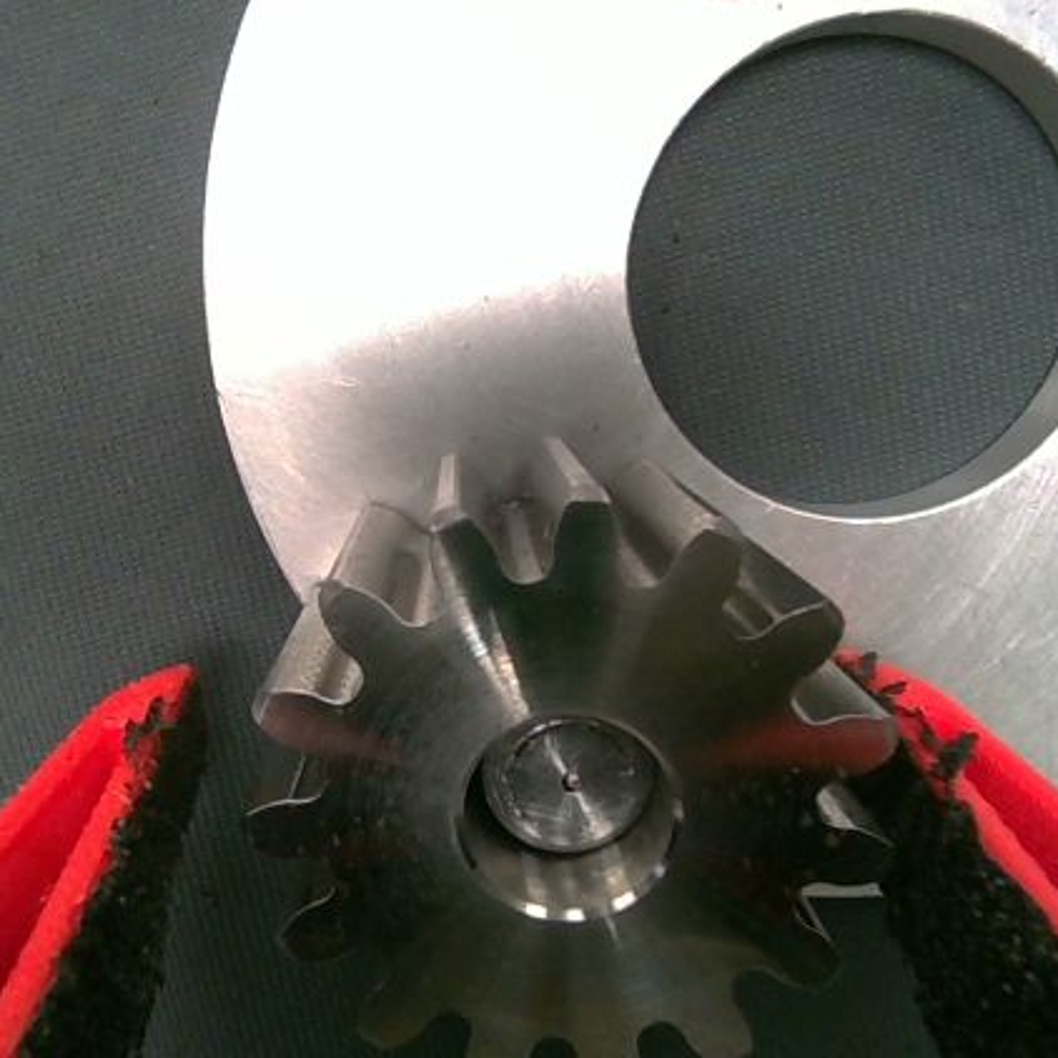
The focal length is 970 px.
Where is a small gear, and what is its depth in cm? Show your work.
Position in the image: (567, 718)
Opposite edges: (275, 738), (873, 765)
Apparent span = √((873 - 275)² + (765 - 738)²) = 599 px
True span ≈ 4.6 cm
Depth = focal length · true span / apparent span = 970 · 4.6 / 599 = 7.4 cm
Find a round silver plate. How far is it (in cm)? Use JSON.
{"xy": [462, 86], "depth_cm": 9.7}
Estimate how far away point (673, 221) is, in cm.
10.4
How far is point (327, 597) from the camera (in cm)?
7.1
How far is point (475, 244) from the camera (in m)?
0.099
